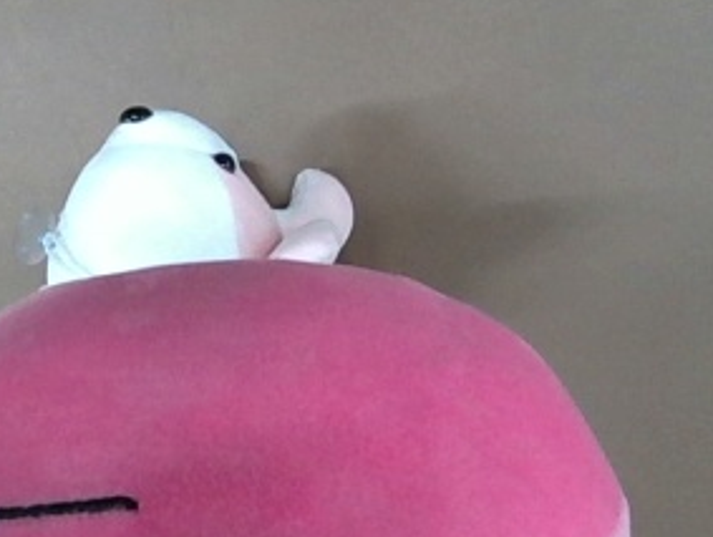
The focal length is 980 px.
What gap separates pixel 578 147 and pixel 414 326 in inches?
12.57

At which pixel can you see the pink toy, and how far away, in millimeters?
(301,447), 178 millimeters

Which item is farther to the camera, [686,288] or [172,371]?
[686,288]

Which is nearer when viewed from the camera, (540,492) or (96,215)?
(540,492)

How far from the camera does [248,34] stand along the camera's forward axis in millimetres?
533

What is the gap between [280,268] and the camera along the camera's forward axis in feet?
0.708

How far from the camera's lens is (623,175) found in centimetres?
49.9

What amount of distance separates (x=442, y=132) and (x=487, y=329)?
31.2cm

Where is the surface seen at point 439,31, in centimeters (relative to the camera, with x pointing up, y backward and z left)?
(11.8, -50.8, -4.0)

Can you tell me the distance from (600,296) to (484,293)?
58mm

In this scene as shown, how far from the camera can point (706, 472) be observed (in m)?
0.518

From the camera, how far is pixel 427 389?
194 mm

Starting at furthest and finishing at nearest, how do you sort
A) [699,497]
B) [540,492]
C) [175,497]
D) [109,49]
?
1. [109,49]
2. [699,497]
3. [540,492]
4. [175,497]

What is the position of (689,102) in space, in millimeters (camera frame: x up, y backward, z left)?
(77, -485, -156)

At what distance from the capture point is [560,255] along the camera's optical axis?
0.515 m

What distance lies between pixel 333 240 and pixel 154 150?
13.0 cm

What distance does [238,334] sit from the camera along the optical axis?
0.634 ft

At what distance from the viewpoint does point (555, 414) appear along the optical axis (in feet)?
0.676
